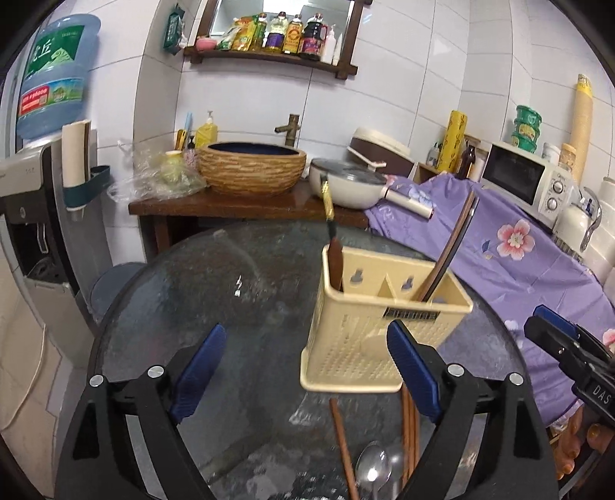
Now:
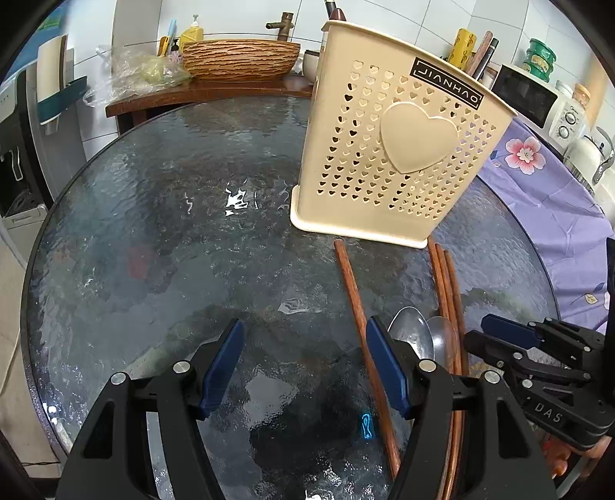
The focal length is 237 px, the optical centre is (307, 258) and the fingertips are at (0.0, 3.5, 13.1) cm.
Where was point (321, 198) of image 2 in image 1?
[321, 373]
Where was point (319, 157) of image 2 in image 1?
[320, 357]
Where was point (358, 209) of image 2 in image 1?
[347, 378]
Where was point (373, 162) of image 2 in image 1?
[356, 358]
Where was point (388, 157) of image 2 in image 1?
[366, 355]
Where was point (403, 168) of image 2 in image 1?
[377, 358]
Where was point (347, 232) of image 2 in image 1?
[339, 389]
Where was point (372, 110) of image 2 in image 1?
[355, 337]
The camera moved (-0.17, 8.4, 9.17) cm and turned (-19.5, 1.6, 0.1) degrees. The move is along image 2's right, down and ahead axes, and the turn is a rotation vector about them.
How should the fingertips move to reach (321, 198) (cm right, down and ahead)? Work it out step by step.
In image 1: (321, 373)
Lens distortion: too large to triangulate
Depth by eye ≈ 17.0 cm
Right of the camera ≈ 1.0 cm
Down from the camera ≈ -4.5 cm
From the fingertips = (right, down, depth) − fingertips = (1.0, -4.5, 17.0) − (0.0, 3.5, 13.1) = (1.0, -8.0, 3.9) cm
Would the fingertips close on that exact spot? no
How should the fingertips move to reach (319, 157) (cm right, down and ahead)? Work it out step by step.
In image 1: (320, 357)
Lens distortion: too large to triangulate
Depth by eye ≈ 14.2 cm
Right of the camera ≈ 0.8 cm
Down from the camera ≈ -6.5 cm
From the fingertips = (right, down, depth) − fingertips = (0.8, -6.5, 14.2) − (0.0, 3.5, 13.1) = (0.8, -10.0, 1.1) cm
Would the fingertips close on that exact spot? no
